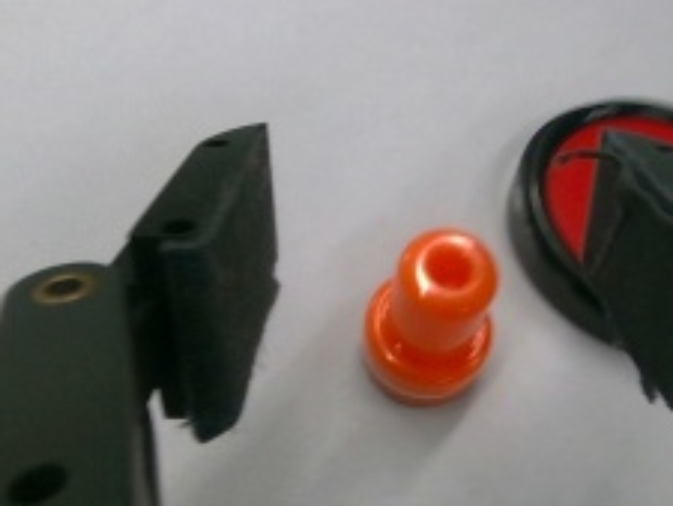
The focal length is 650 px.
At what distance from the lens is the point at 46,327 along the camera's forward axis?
0.072m

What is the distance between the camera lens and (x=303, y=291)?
14.8 centimetres

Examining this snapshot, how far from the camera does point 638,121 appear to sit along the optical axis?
0.161 meters

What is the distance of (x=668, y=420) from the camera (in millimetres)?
134

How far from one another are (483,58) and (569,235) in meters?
0.071

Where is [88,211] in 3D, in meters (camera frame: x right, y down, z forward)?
(-0.058, -0.010, 0.157)

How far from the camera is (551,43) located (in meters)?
0.193

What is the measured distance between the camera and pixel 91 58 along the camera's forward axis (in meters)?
0.183

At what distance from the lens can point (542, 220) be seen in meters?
0.144

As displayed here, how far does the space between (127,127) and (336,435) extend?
9.6 centimetres

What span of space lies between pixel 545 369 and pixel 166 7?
0.148m

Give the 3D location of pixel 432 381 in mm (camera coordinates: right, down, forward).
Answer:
(19, 25, 126)

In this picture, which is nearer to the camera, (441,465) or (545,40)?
(441,465)

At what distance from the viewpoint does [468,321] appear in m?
0.113

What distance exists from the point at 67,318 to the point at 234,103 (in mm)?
113

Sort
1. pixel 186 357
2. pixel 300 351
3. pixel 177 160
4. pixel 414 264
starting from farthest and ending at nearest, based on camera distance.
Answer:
1. pixel 177 160
2. pixel 300 351
3. pixel 414 264
4. pixel 186 357

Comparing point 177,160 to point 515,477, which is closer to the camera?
point 515,477

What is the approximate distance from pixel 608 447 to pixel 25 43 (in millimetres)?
180

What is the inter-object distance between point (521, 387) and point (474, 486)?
24 mm

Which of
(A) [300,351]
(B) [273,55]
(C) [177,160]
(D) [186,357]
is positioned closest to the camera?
(D) [186,357]

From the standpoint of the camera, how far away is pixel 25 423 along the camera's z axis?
2.35 inches

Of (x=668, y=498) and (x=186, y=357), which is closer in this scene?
(x=186, y=357)

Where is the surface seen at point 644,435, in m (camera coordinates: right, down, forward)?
(0.065, 0.038, 0.132)
